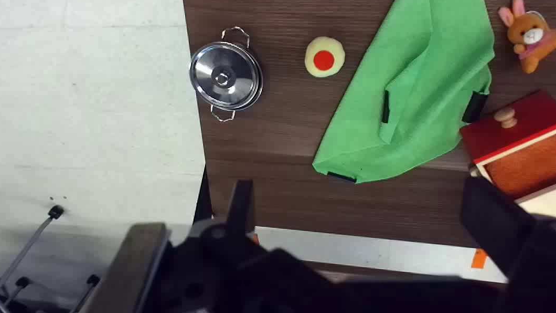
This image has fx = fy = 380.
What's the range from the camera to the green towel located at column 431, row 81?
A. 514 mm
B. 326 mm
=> A. 514 mm
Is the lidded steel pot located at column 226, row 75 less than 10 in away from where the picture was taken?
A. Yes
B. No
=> B. No
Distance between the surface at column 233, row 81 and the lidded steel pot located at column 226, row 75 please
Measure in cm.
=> 1.3 cm
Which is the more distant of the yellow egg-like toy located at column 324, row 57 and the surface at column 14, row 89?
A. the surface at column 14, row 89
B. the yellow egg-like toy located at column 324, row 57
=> A. the surface at column 14, row 89
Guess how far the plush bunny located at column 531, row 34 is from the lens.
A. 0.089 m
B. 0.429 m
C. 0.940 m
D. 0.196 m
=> B. 0.429 m
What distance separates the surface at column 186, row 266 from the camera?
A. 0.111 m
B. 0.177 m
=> A. 0.111 m
